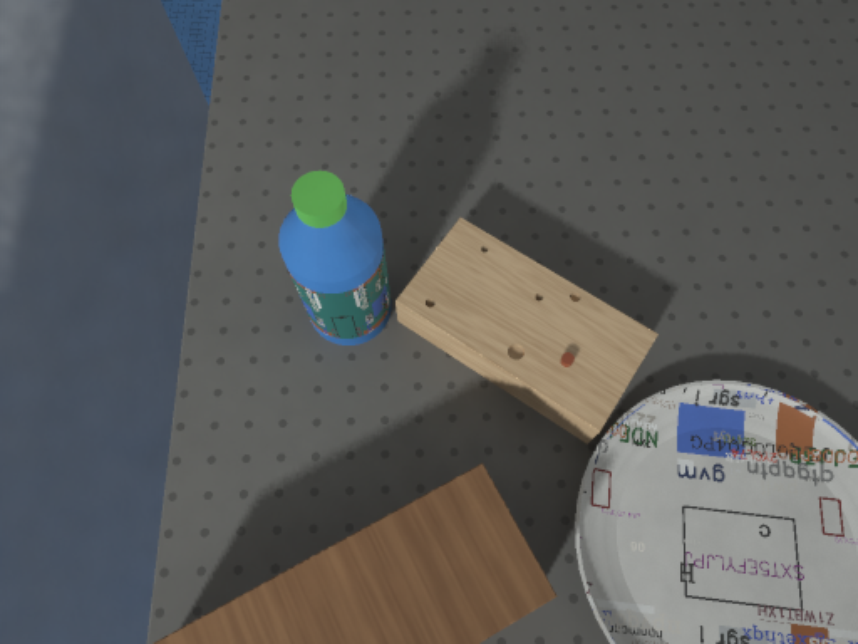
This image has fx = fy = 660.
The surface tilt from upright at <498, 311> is 90 deg.
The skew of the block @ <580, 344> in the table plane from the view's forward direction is 55 deg.
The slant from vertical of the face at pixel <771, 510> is 90 deg.
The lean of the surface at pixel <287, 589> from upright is 90 deg.
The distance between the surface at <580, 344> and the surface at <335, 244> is 19 centimetres.
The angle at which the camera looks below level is 68 deg.
